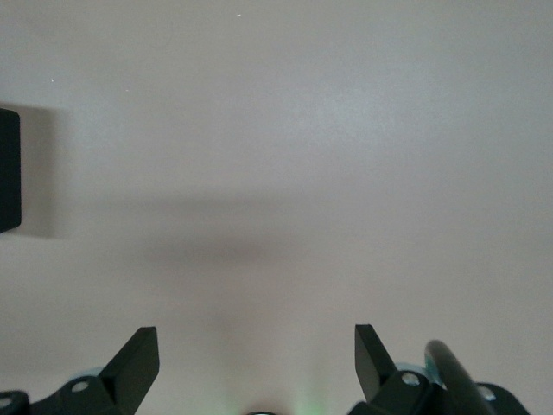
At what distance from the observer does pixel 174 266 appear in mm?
666

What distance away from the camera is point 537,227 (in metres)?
0.615

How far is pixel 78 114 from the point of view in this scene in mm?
623

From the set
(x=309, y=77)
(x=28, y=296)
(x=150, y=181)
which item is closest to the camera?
(x=309, y=77)

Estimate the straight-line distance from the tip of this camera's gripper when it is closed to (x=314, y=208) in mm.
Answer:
477

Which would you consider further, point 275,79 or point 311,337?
point 311,337

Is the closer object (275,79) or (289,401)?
(275,79)

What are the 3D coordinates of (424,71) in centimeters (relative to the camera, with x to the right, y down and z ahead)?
(25.5, -24.0, 57.9)

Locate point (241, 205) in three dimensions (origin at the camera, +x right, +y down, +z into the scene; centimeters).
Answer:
(-7.1, -0.7, 63.7)

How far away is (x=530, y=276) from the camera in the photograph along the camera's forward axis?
0.632m

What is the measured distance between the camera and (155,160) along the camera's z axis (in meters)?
0.631

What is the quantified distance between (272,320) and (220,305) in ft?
0.357

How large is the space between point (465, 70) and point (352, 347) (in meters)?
0.560

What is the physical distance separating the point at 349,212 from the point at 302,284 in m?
0.169

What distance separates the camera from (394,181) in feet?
2.017

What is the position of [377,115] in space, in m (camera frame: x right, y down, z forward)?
(0.176, -0.167, 0.596)

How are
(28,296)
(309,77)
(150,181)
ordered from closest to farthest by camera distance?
(309,77) < (150,181) < (28,296)

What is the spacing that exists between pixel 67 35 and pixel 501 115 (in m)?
0.789

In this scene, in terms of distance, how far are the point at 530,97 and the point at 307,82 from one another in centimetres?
39.1

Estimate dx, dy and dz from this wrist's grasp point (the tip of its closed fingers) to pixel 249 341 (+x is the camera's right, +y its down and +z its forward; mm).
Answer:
(-50, 212, 523)

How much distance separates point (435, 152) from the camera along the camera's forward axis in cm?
60.2

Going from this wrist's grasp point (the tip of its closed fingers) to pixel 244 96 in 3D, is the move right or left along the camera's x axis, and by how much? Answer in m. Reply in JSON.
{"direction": "left", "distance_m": 0.050}

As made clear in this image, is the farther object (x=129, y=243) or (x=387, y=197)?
(x=129, y=243)

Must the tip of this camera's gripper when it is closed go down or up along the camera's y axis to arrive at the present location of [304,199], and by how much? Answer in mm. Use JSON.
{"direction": "up", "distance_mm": 78}

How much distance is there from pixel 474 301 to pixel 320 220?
0.343 metres

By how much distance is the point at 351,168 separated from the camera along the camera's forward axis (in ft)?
2.017

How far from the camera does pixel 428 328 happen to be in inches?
26.01
